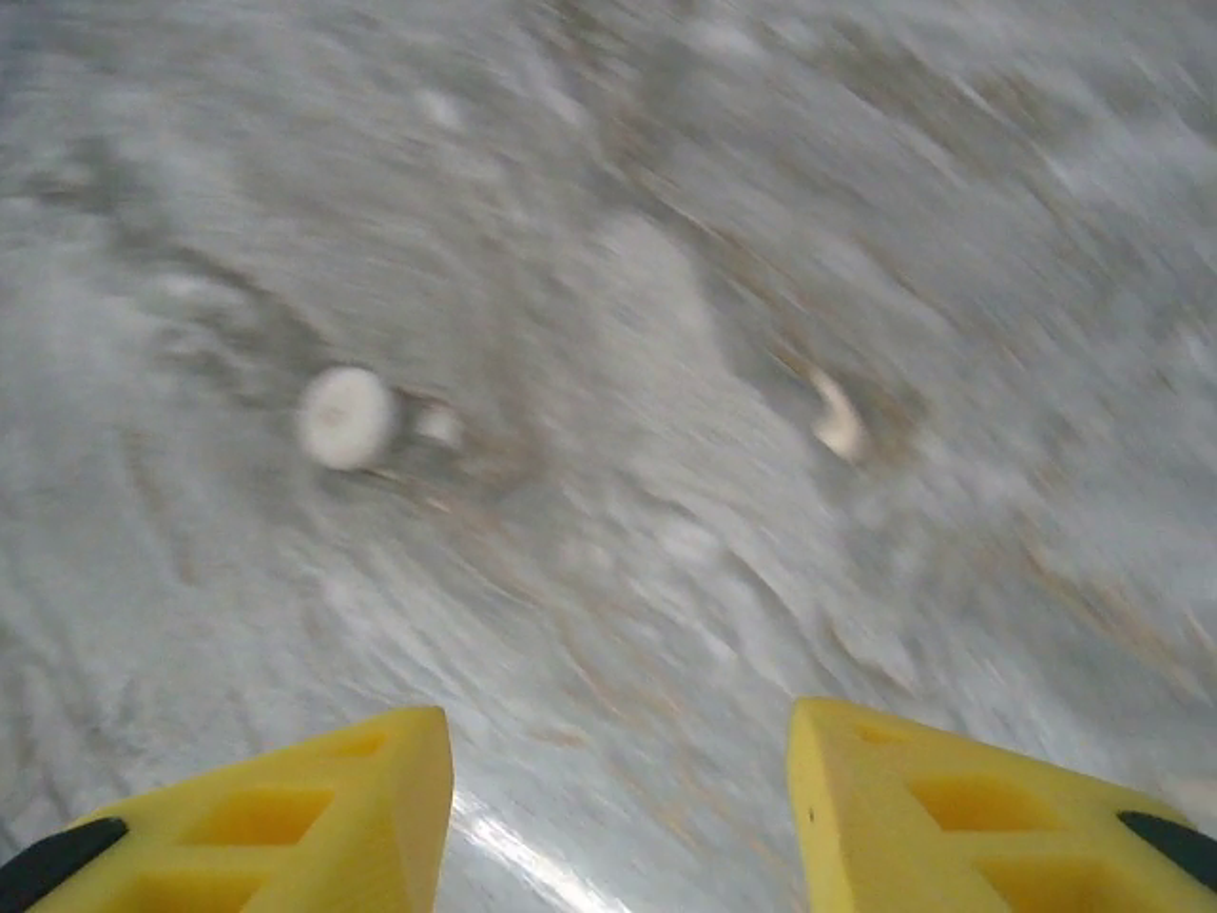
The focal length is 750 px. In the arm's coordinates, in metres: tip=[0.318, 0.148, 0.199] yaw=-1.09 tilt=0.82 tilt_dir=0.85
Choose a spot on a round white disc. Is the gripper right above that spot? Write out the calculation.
Round white disc: at (345, 417)
Spot straight below the gripper: (813, 701)
Offset right in the picture: about -0.198 m
Offset up in the picture: about 0.126 m
Picture right, in the arm's axes = (cos(yaw), sin(yaw)) = (cos(-1.09), sin(-1.09)) = (0.462, -0.887)
Picture up, in the arm's axes = (-sin(yaw), cos(yaw)) = (0.887, 0.462)
Move = offset right * picture right + offset up * picture up = -0.198 * (0.462, -0.887) + 0.126 * (0.887, 0.462) = (0.020, 0.234) m
Goal = tip + move = (0.318, 0.148) + (0.020, 0.234) = (0.338, 0.382) m
Distance to move = sqrt(0.020^2 + 0.234^2) = 0.235 m
Lined up (within 0.02 m)? 0.235 >= 0.02, so no
